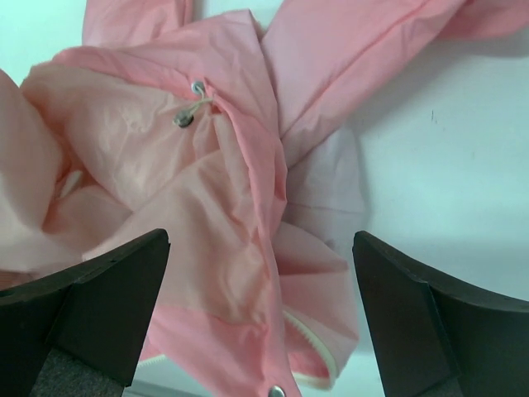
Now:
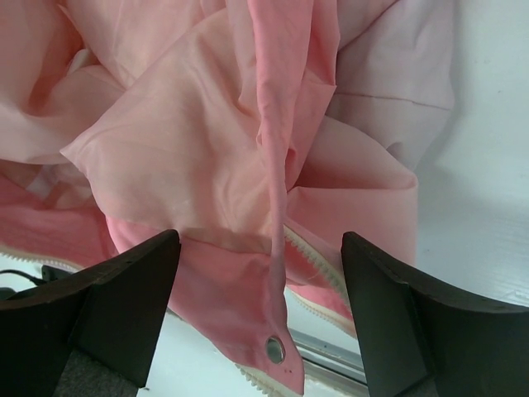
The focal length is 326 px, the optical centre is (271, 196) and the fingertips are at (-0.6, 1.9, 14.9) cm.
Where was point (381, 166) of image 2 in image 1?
[323, 256]
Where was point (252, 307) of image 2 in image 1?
[253, 366]
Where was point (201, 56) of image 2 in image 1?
[202, 183]
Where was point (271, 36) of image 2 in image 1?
[259, 175]
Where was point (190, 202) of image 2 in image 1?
[200, 285]
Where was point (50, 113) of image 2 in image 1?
[56, 228]
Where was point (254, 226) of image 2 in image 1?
[251, 302]
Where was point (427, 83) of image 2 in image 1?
[346, 197]
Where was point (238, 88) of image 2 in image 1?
[231, 206]
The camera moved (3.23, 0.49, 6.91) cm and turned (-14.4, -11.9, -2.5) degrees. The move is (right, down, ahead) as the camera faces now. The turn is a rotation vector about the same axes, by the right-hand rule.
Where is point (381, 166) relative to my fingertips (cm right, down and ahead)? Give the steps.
In image 1: (323, 256)
Lens distortion: small, but the parallax is too slight for a reliable depth
Estimated depth: about 19.7 cm
Right of the camera = (x - centre x) * depth / focal length = (381 - 271) * 19.7 / 326 = 6.6 cm
Down from the camera = (y - centre y) * depth / focal length = (166 - 196) * 19.7 / 326 = -1.8 cm
From the fingertips = (right, down, depth) - fingertips = (6.6, -1.8, 19.7) - (-0.6, 1.9, 14.9) = (7.2, -3.7, 4.8) cm
Would the fingertips close on that exact spot? no
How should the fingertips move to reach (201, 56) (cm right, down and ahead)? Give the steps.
In image 1: (202, 183)
Lens distortion: small
Corrected for the turn = (202, 183) rotated by (14.4, 11.9, 2.5) degrees = (272, 98)
Disparity in x = 272 - 201 = 71 px
Pixels from centre = 272 - 271 = 1 px
Depth = (focal length * move right - pixels from centre * move ahead) / disparity = (326 * 3.23 - 1 * 6.91) / 71 = (1052.98 - 6.91) / 71 = 1046.07 / 71 = 14.7 cm
Right of the camera = (x - centre x) * depth / focal length = (201 - 271) * 14.7 / 326 = -3.2 cm
Down from the camera = (y - centre y) * depth / focal length = (56 - 196) * 14.7 / 326 = -6.3 cm
From the fingertips = (right, down, depth) - fingertips = (-3.2, -6.3, 14.7) - (-0.6, 1.9, 14.9) = (-2.6, -8.2, -0.2) cm
Would the fingertips close on that exact spot? no
